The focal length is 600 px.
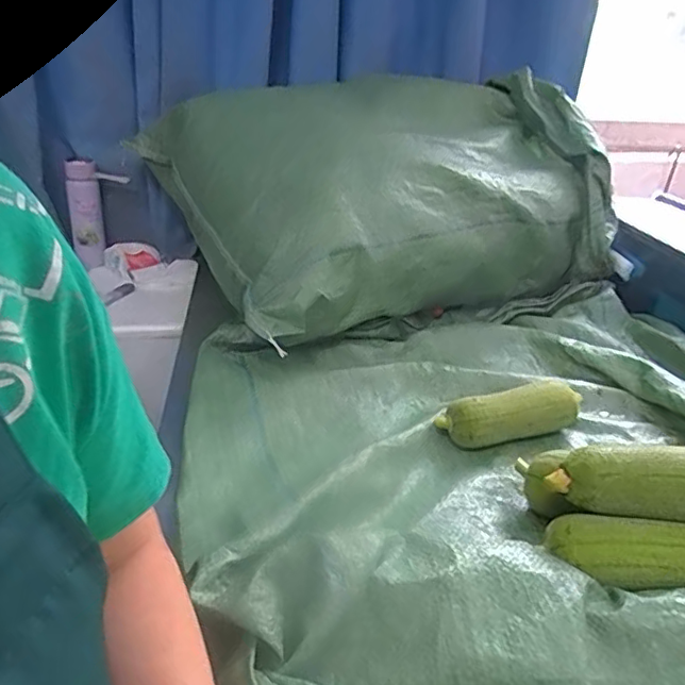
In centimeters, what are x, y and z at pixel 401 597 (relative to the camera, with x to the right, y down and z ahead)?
(4.4, 19.1, 44.9)

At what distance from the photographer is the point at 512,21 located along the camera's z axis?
1.238 m

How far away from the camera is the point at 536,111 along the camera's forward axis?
110.1 cm

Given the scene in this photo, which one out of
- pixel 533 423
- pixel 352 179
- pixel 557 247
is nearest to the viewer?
pixel 533 423

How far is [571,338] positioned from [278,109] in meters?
0.677

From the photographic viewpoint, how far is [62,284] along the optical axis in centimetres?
23.5

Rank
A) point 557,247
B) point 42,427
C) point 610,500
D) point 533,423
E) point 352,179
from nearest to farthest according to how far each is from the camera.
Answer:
point 42,427 → point 610,500 → point 533,423 → point 352,179 → point 557,247

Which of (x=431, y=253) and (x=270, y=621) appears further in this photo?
(x=431, y=253)

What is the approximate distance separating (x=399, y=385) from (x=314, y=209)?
0.874 feet

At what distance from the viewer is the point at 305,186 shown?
0.865 m

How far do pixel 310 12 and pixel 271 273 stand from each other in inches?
27.19

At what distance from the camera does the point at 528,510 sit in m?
0.621

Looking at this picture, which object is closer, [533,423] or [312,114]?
[533,423]

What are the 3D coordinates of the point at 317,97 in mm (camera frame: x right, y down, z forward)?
(-48, -470, 1148)

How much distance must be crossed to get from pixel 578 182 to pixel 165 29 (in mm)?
835

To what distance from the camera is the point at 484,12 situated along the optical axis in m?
1.236

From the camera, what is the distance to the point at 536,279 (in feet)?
3.350

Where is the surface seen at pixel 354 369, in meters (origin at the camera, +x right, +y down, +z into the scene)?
(0.016, 0.036, 0.802)

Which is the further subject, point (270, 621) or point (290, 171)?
point (290, 171)

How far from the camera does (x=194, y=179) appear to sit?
1.066m

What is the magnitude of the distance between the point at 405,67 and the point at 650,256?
0.654m

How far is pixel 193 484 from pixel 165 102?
90.3 cm

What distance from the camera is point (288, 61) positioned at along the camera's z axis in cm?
122.2
